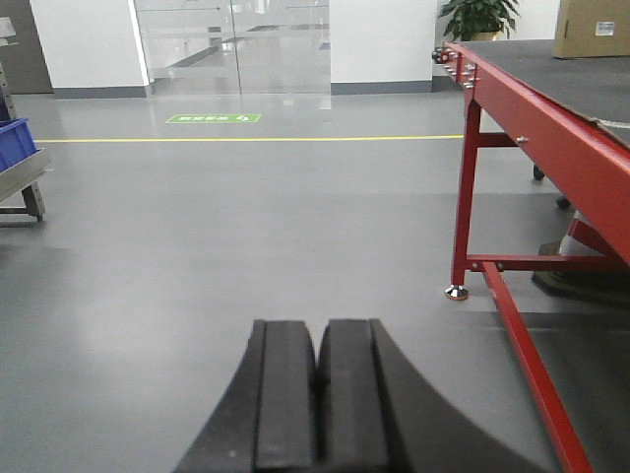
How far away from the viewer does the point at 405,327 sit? 1.52 metres
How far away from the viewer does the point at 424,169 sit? 2.72 metres
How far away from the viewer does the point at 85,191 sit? 2.67 metres
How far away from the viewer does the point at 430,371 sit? 1.35 metres
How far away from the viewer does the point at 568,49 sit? 1.39 metres
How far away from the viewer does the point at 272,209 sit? 2.35 metres
